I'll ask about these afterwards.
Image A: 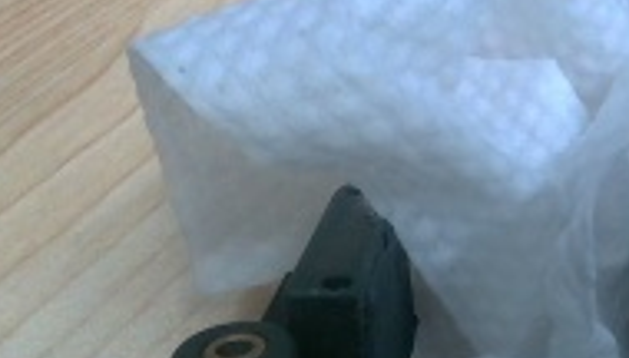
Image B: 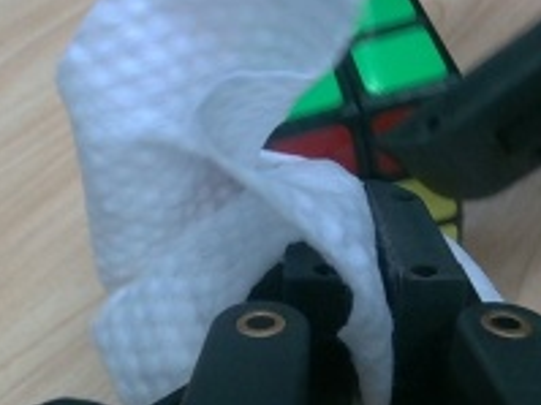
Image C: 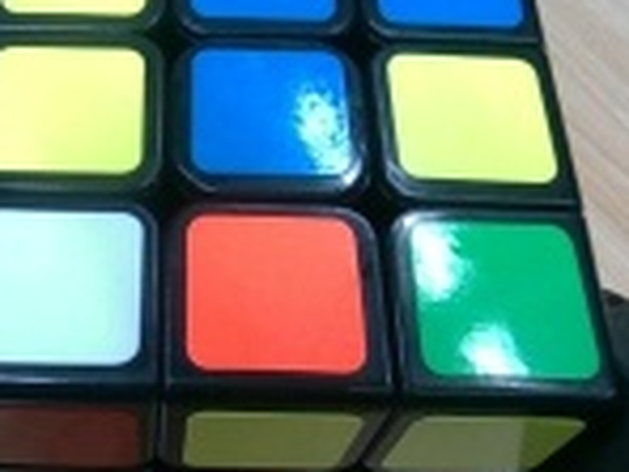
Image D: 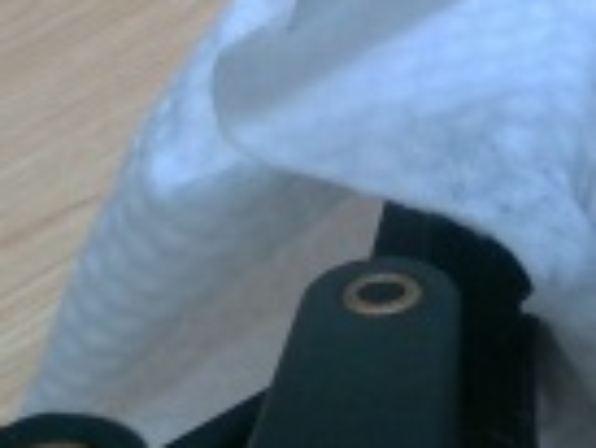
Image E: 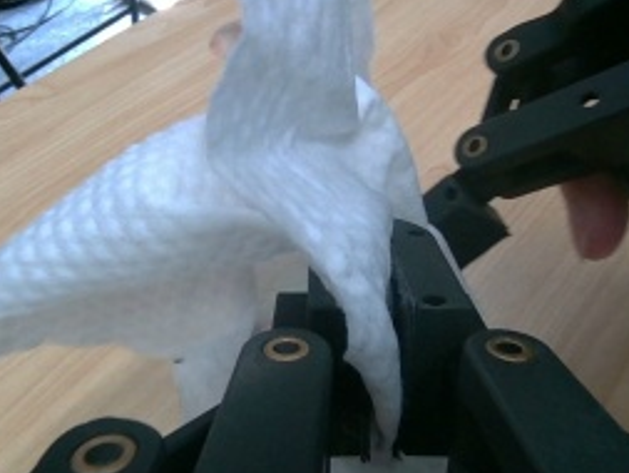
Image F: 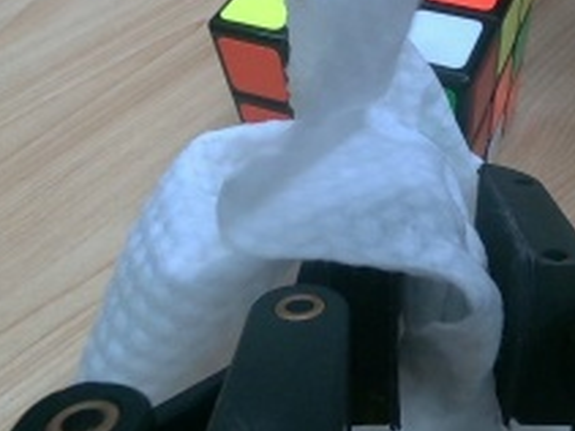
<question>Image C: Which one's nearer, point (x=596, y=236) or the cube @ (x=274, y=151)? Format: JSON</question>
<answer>{"answer": "cube @ (x=274, y=151)"}</answer>
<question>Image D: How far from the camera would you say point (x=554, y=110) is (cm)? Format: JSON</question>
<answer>{"answer_cm": 8.1}</answer>
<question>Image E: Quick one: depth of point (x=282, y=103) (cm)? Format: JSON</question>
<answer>{"answer_cm": 8.2}</answer>
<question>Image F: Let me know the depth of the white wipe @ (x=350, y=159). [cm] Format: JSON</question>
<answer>{"answer_cm": 8.5}</answer>
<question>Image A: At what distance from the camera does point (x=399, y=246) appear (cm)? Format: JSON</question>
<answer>{"answer_cm": 8.8}</answer>
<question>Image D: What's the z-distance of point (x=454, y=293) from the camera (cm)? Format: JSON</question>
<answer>{"answer_cm": 7.2}</answer>
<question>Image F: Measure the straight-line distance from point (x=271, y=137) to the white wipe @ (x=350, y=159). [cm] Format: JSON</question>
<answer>{"answer_cm": 1.3}</answer>
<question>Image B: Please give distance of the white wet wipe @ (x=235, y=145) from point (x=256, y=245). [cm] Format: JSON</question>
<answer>{"answer_cm": 1.5}</answer>
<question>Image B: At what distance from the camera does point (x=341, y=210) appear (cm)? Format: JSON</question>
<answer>{"answer_cm": 8.5}</answer>
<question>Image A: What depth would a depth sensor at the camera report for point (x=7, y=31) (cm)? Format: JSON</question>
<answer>{"answer_cm": 14.2}</answer>
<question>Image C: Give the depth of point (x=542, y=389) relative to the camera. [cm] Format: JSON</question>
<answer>{"answer_cm": 7.0}</answer>
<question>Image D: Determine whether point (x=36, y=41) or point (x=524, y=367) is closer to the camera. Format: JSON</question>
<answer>{"answer": "point (x=524, y=367)"}</answer>
